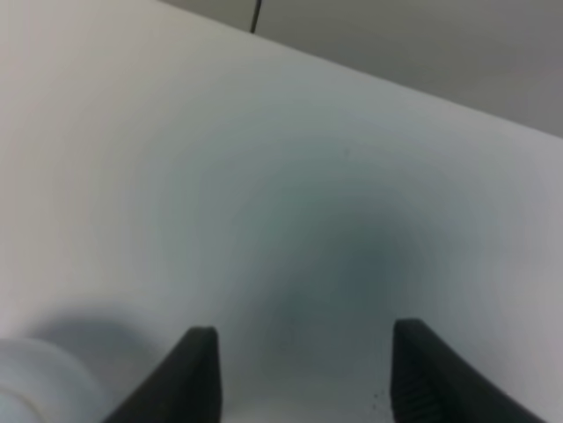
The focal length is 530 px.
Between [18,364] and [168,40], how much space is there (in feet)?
0.523

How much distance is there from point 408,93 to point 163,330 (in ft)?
0.555

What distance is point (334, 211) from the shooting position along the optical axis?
254 mm

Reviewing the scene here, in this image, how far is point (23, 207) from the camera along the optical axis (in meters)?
0.228

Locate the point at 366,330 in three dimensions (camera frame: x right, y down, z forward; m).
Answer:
(0.039, 0.053, 0.242)

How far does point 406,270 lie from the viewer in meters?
0.253

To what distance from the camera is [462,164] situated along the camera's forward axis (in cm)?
27.3

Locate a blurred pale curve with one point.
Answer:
[34,388]

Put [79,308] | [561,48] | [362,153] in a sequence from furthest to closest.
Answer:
[561,48] > [362,153] > [79,308]

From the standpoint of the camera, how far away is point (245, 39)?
0.267 metres

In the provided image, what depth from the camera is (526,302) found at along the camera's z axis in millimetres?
261

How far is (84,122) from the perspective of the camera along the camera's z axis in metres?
0.241

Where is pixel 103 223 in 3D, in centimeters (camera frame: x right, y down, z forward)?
(-7.7, 0.4, 23.3)

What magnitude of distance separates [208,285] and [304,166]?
7.4 centimetres

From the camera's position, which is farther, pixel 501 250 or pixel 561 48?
pixel 561 48

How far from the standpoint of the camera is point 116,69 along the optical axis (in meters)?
0.251

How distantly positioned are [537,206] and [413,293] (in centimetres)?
8.4
